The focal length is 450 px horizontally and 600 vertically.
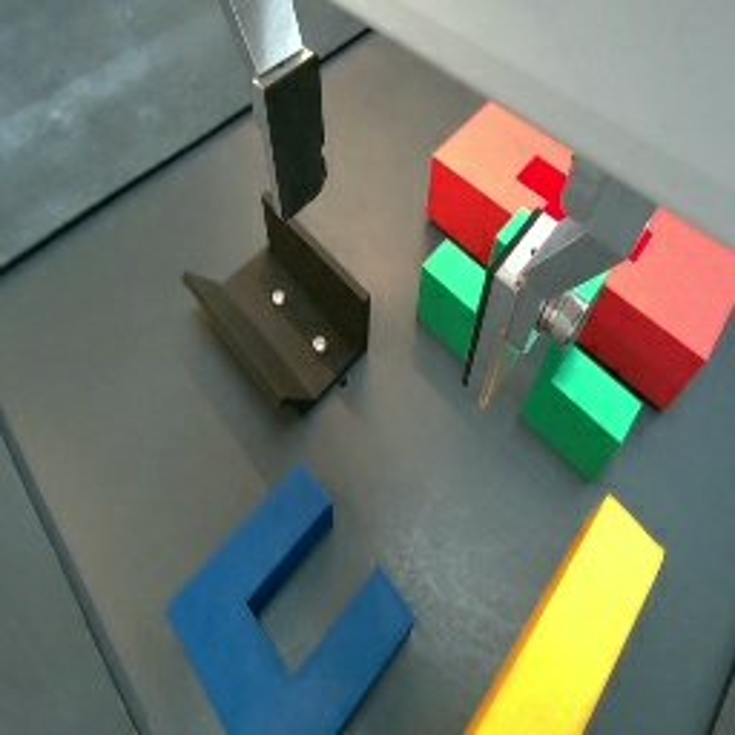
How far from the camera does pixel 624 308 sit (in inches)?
12.42

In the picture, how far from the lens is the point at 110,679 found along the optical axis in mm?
251

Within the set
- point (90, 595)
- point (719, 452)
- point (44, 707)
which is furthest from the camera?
point (719, 452)

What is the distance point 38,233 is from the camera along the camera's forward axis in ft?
1.312

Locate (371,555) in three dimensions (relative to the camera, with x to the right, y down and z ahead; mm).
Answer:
(8, 92, 290)

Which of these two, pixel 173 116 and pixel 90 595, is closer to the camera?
pixel 90 595

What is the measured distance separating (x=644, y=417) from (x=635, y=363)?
0.033m

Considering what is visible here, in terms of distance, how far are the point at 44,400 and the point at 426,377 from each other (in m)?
0.294

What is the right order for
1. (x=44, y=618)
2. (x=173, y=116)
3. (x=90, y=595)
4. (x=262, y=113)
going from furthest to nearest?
(x=173, y=116) → (x=90, y=595) → (x=44, y=618) → (x=262, y=113)

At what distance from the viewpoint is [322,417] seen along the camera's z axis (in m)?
0.333

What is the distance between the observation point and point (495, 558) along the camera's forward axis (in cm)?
28.9

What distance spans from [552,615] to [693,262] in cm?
22.9

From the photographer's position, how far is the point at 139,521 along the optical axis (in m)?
0.299

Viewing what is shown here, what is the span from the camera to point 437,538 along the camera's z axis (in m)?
0.295

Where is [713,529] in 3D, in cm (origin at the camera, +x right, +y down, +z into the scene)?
(23.7, 8.2, 29.7)

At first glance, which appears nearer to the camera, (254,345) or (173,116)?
(254,345)

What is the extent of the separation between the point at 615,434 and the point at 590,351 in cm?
9.6

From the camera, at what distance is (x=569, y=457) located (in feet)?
1.035

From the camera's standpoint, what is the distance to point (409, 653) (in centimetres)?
26.5

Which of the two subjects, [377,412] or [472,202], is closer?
[377,412]

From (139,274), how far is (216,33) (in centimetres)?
22.5

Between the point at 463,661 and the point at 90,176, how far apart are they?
44.1cm

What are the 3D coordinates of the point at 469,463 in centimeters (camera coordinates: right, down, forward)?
(7.8, 5.2, 31.8)
